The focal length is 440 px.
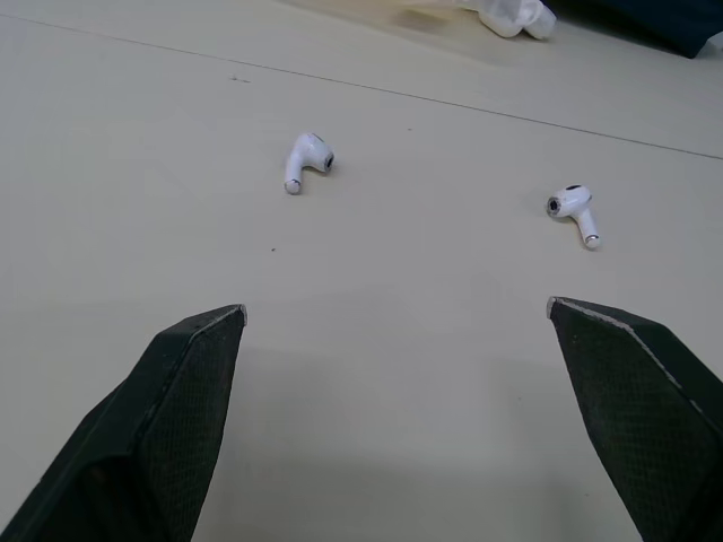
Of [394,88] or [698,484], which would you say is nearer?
[698,484]

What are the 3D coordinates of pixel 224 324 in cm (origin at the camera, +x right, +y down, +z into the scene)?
(-2.8, 1.0, 8.9)

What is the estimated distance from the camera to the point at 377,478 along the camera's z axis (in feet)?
0.339

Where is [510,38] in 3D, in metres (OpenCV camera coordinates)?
(0.128, -0.207, 0.383)

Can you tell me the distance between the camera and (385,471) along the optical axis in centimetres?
10.5

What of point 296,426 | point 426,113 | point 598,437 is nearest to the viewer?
point 598,437

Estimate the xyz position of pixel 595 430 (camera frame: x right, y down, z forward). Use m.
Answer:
(0.044, 0.030, 0.084)

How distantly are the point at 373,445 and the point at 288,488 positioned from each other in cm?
2.4

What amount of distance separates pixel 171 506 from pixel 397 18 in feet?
1.291

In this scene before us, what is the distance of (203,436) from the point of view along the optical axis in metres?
0.076

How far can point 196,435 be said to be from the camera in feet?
0.237

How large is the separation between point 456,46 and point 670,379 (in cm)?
34.7

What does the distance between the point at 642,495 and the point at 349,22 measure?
1.189 ft

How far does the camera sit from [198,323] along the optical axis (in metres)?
0.083

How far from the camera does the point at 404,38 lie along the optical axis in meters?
0.340

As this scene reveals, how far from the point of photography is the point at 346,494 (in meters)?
0.098

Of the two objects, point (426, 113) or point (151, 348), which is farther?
point (426, 113)

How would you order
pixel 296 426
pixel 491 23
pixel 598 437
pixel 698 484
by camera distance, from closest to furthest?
1. pixel 698 484
2. pixel 598 437
3. pixel 296 426
4. pixel 491 23

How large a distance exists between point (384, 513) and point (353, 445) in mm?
17

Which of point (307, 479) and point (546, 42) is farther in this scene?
point (546, 42)

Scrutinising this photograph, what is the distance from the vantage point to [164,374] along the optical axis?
66 mm

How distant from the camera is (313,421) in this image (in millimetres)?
108
